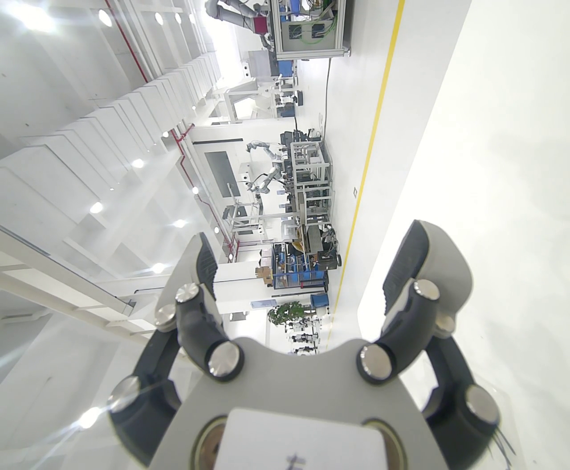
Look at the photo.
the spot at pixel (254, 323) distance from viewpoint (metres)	7.31
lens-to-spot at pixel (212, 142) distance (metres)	6.75
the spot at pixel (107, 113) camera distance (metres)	3.44
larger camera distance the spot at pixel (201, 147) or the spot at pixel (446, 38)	spot at pixel (201, 147)
